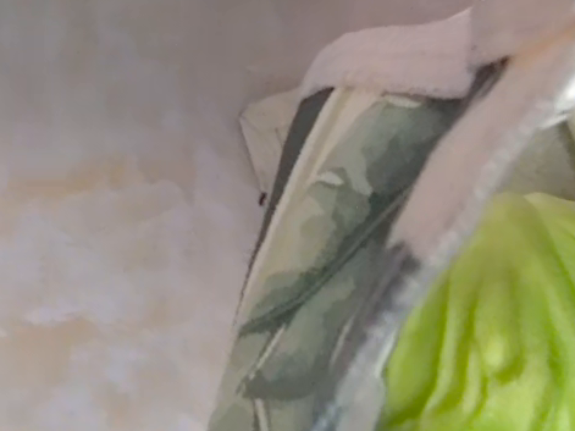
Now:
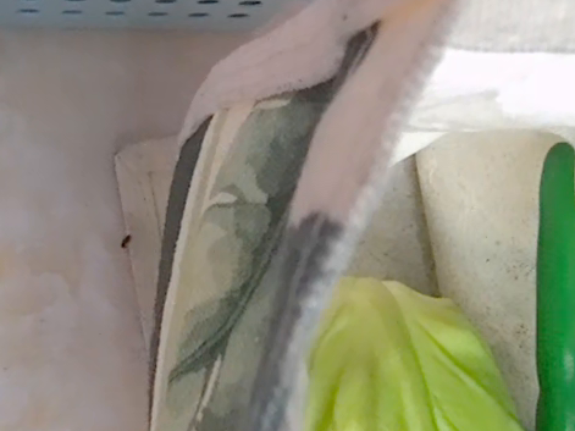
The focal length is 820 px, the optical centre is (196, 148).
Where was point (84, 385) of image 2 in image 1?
[203, 284]
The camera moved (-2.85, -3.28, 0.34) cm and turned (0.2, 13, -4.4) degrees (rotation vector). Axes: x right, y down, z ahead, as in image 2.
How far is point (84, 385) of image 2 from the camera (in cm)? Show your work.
In image 1: (203, 284)
Lens distortion: small, but non-square pixels can throw off triangulation
Estimated depth ≈ 28.6 cm
